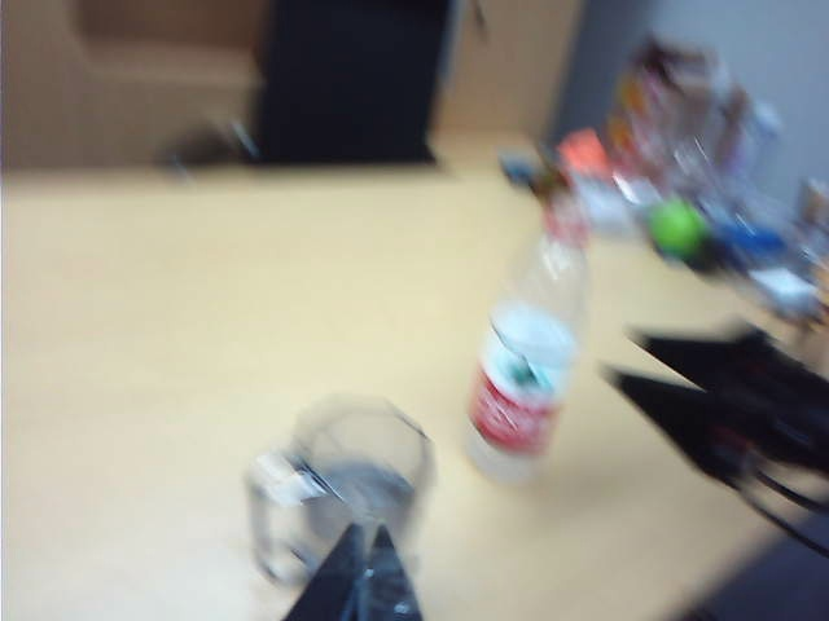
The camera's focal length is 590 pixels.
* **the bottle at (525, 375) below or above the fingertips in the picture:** Above.
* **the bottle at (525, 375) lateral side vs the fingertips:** Right.
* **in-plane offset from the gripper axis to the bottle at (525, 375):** Right by 8.1 centimetres and down by 17.5 centimetres.
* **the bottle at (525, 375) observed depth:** 43.9 centimetres.
